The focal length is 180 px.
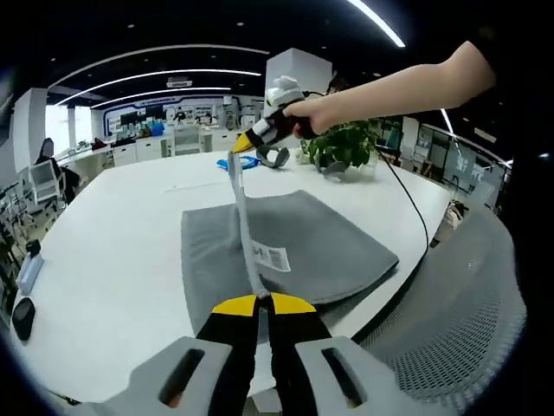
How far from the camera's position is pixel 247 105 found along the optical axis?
5.477 metres

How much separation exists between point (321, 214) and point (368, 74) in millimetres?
4637

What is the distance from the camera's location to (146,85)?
3.979 meters

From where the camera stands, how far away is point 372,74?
2.881 metres

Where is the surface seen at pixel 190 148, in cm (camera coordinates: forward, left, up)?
(250.8, 120.6, 94.6)

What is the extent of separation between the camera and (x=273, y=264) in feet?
0.926

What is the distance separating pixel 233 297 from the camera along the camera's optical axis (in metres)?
0.221

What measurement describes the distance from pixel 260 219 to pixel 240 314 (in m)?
0.326

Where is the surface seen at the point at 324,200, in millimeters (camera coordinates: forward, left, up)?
(540, -165, 31)

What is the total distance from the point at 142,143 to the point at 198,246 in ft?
8.752

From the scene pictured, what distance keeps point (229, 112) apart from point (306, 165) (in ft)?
10.008

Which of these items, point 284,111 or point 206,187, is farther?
point 206,187

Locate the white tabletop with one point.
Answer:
(112, 251)

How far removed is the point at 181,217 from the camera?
1.273 ft

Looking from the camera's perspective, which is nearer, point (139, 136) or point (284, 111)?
point (284, 111)

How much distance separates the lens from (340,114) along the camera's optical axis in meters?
0.261

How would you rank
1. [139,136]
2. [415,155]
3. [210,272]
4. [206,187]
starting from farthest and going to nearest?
[415,155] → [139,136] → [206,187] → [210,272]

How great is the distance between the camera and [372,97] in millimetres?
210
